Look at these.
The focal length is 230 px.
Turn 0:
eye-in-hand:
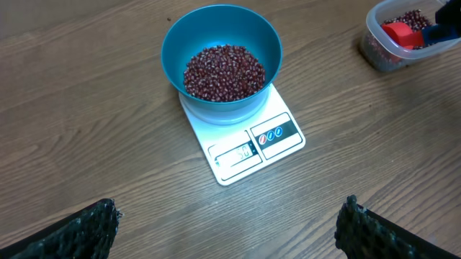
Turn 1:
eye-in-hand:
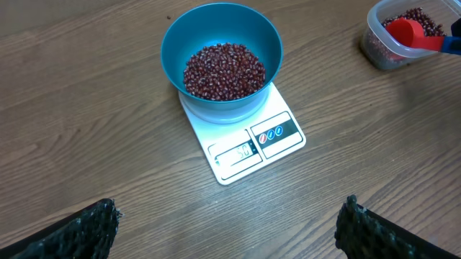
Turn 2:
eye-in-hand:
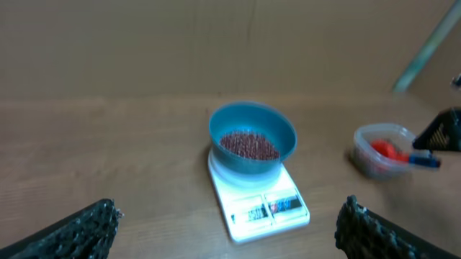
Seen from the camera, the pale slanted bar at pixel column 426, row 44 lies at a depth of 81.7 cm.
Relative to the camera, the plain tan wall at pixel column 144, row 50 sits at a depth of 56.6 cm.
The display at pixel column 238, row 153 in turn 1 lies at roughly 35.5 cm from the camera.
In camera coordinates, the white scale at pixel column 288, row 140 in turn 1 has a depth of 36.4 cm.
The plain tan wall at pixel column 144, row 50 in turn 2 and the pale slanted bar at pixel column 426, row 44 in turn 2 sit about 94.2 cm from each other.
